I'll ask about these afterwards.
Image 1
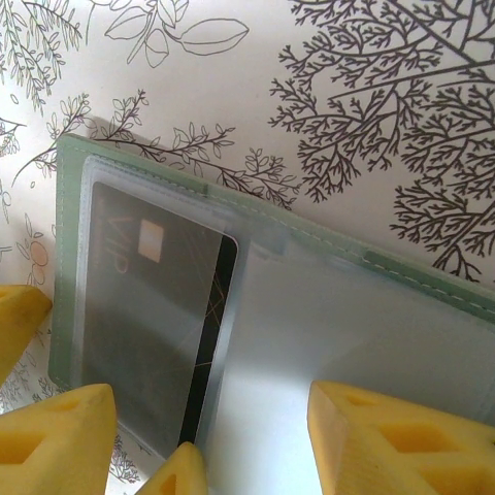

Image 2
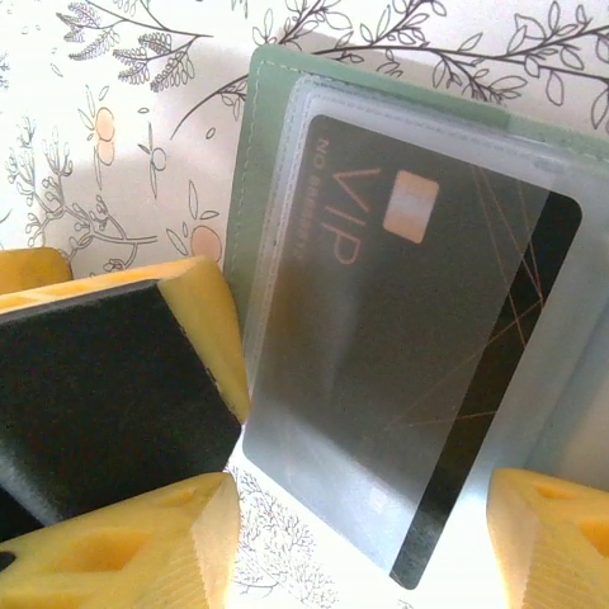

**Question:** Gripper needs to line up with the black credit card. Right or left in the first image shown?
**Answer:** Left.

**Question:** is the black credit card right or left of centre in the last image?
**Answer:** Right.

